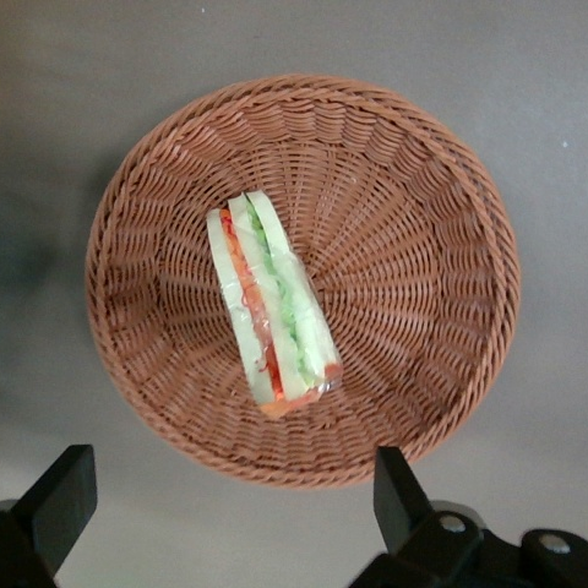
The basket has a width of 290 millimeters.
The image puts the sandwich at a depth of 284 millimeters.
